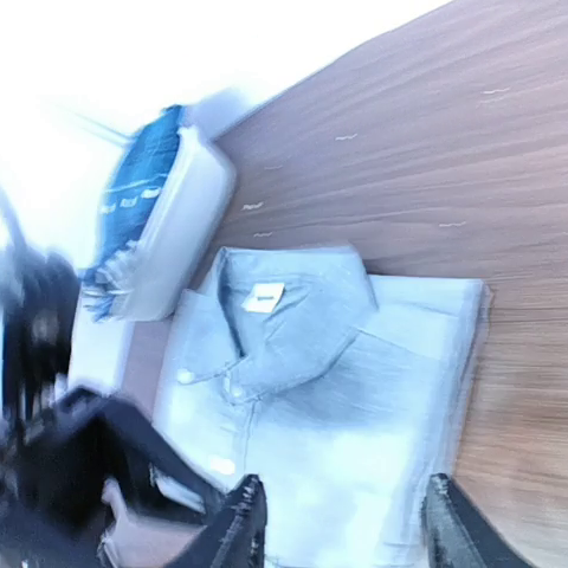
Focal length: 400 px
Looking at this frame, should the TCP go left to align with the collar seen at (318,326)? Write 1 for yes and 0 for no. 1
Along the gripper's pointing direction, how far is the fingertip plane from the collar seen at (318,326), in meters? Roughly 0.161 meters.
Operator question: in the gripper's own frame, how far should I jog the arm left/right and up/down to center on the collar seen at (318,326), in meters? To line the gripper up with the collar seen at (318,326) in its own frame, it should move 0.015 meters left and 0.042 meters down.
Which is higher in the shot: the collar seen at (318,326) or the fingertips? The collar seen at (318,326) is higher in the shot.
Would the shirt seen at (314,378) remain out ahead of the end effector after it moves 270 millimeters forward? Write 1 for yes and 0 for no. 0
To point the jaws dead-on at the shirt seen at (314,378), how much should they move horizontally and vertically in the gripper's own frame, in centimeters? The in-plane displacement from the gripper axis to the shirt seen at (314,378) amounts to 1.9 centimeters left and 7.3 centimeters down.
